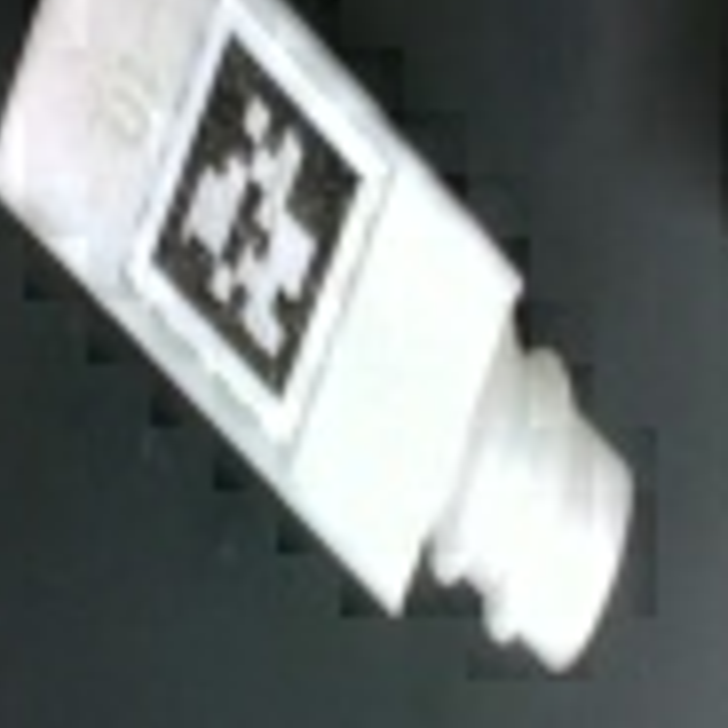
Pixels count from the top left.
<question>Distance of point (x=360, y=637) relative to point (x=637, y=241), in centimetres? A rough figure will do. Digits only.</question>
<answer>6</answer>
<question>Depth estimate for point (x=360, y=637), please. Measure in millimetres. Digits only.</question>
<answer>199</answer>
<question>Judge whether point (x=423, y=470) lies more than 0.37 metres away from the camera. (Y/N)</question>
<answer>N</answer>
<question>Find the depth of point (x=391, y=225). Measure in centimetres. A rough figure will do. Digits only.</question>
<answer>16</answer>
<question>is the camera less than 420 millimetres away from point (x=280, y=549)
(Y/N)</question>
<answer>Y</answer>
